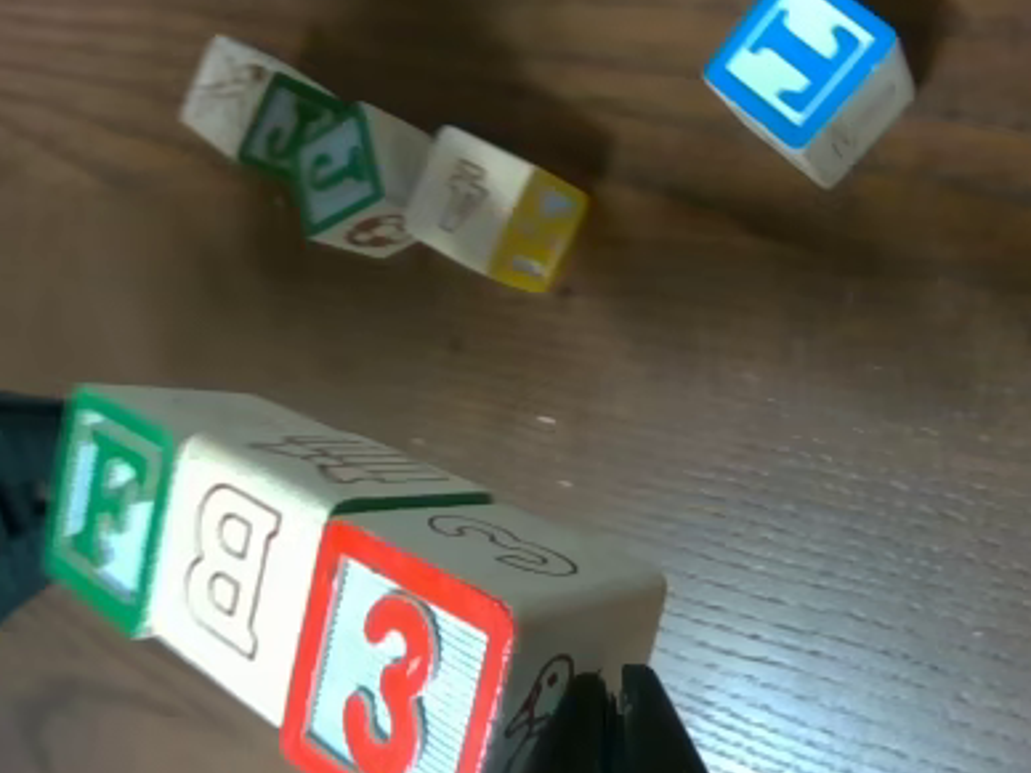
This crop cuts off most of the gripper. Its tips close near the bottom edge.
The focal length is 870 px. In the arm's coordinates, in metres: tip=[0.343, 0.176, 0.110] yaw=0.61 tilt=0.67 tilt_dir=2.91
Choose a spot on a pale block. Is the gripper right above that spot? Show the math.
Pale block: pixel (476, 604)
Spot straight below the gripper: (831, 601)
Offset right in the image: about -0.005 m
Offset up in the image: about 0.017 m
Image right, in the arm's axes = (cos(yaw), sin(yaw)) = (cos(0.61), sin(0.61)) = (0.820, 0.573)
Image up, in the arm's axes = (-sin(yaw), cos(yaw)) = (-0.573, 0.820)
Move = offset right * image right + offset up * image up = -0.005 * (0.820, 0.573) + 0.017 * (-0.573, 0.820) = (-0.014, 0.011) m
New position = tip + move = (0.343, 0.176) + (-0.014, 0.011) = (0.329, 0.187) m
Distance to move = sqrt((-0.014)^2 + 0.011^2) = 0.018 m
Lined up (within 0.02 m)? 0.018 < 0.02, so yes
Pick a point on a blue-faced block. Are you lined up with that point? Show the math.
Blue-faced block: pixel (806, 73)
Spot straight below the gripper: (831, 601)
Offset right in the image: about 0.002 m
Offset up in the image: about 0.112 m
Image right, in the arm's axes = (cos(yaw), sin(yaw)) = (cos(0.61), sin(0.61)) = (0.820, 0.573)
Image up, in the arm's axes = (-sin(yaw), cos(yaw)) = (-0.573, 0.820)
Move = offset right * image right + offset up * image up = 0.002 * (0.820, 0.573) + 0.112 * (-0.573, 0.820) = (-0.063, 0.093) m
New position = tip + move = (0.343, 0.176) + (-0.063, 0.093) = (0.280, 0.269) m
Distance to move = sqrt((-0.063)^2 + 0.093^2) = 0.112 m
Lined up (within 0.02 m)? 0.112 >= 0.02, so no
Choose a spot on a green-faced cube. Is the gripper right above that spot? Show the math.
Green-faced cube: pixel (365, 150)
Spot straight below the gripper: (831, 601)
Offset right in the image: about -0.115 m
Offset up in the image: about 0.115 m
Image right, in the arm's axes = (cos(yaw), sin(yaw)) = (cos(0.61), sin(0.61)) = (0.820, 0.573)
Image up, in the arm's axes = (-sin(yaw), cos(yaw)) = (-0.573, 0.820)
Move = offset right * image right + offset up * image up = -0.115 * (0.820, 0.573) + 0.115 * (-0.573, 0.820) = (-0.160, 0.028) m
New position = tip + move = (0.343, 0.176) + (-0.160, 0.028) = (0.183, 0.204) m
Distance to move = sqrt((-0.160)^2 + 0.028^2) = 0.162 m
Lined up (within 0.02 m)? 0.162 >= 0.02, so no
